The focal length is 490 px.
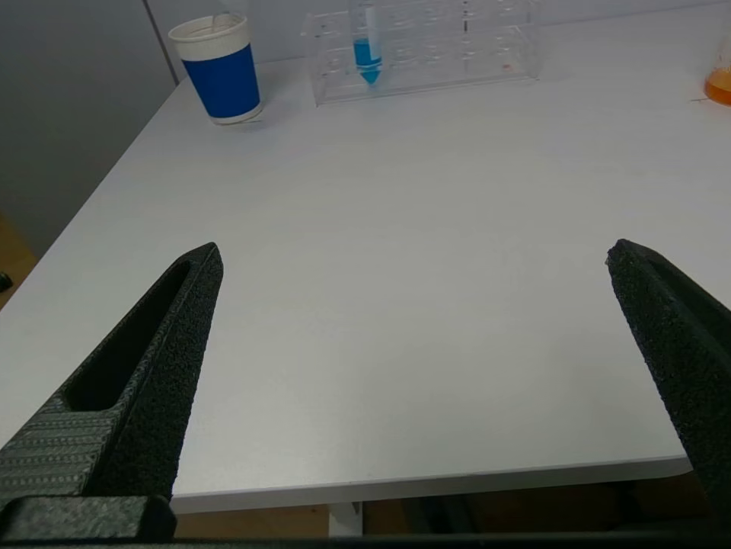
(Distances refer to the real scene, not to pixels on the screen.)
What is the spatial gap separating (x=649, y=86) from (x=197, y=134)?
0.447m

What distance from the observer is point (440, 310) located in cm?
28.5

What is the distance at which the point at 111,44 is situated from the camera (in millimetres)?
710

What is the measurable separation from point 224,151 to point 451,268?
10.96 inches

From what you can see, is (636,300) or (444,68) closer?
(636,300)

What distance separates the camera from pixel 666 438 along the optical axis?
0.210 meters

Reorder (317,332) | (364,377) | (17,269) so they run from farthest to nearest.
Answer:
(17,269) → (317,332) → (364,377)

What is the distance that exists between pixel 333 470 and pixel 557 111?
0.368 m

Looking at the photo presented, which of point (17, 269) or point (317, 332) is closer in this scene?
point (317, 332)

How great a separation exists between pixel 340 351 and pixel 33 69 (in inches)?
30.12

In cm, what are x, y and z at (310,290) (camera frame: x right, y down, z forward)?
(-3.5, 1.0, 31.4)

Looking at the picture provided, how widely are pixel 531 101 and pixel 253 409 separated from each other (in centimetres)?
37.5

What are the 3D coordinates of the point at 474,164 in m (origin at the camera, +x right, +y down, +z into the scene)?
(0.088, -0.089, 0.392)

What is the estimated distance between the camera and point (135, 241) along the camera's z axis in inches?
15.15

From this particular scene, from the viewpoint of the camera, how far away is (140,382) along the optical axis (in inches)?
3.22

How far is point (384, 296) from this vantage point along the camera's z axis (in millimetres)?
301

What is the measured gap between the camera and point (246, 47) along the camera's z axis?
0.487m

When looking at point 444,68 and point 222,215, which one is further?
point 444,68

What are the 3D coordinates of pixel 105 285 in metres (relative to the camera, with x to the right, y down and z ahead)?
(-0.183, 0.008, 0.350)

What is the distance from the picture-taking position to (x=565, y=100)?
0.449 m

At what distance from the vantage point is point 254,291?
1.058 feet

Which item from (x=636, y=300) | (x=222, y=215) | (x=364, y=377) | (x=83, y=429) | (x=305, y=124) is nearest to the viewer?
(x=83, y=429)

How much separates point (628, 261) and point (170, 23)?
2.395 feet
